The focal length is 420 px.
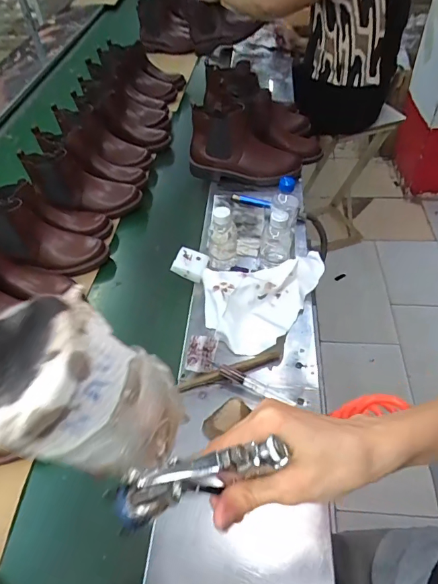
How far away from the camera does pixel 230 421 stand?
0.62 m

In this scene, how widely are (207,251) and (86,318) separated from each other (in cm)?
66.2

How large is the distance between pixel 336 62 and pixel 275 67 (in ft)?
2.01

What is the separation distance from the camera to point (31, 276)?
835mm

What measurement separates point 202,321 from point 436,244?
1.70 meters

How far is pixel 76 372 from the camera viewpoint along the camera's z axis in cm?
21.0

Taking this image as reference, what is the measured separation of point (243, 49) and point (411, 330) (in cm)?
130.6

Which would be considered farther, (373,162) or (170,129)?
(373,162)

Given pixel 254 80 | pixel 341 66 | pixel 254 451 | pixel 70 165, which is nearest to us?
pixel 254 451

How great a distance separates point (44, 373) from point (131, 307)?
727 millimetres

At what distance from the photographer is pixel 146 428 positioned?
26.1 centimetres

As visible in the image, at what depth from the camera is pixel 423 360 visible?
1607 mm

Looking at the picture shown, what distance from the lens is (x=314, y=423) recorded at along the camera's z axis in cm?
28.3

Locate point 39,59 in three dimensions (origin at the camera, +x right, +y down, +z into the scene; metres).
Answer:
(-1.051, -1.366, 2.455)

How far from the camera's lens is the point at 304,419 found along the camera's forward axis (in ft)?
0.93

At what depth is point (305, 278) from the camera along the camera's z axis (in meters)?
0.80

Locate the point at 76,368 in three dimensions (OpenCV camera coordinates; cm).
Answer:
(-7.1, 3.9, 21.0)

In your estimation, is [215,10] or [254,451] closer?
[254,451]

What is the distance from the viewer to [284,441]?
27.1 cm

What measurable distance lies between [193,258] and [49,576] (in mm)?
554

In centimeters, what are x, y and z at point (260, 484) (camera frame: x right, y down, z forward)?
(2.6, 12.3, 26.7)

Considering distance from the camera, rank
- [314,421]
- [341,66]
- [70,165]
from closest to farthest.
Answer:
[314,421]
[70,165]
[341,66]

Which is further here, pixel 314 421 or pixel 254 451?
pixel 314 421
